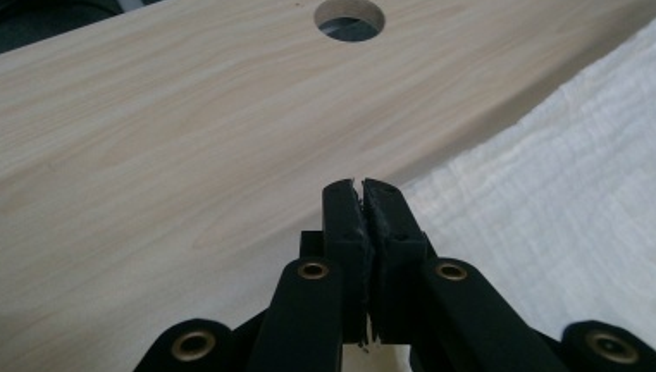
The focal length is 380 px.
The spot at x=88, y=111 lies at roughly 212 mm from the camera.
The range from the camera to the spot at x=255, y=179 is 194 mm.
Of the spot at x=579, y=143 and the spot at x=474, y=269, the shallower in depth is the spot at x=474, y=269.
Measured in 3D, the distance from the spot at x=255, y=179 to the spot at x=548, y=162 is 160 mm.
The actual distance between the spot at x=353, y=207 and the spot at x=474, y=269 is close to 32 mm.
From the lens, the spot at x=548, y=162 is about 206 mm away.
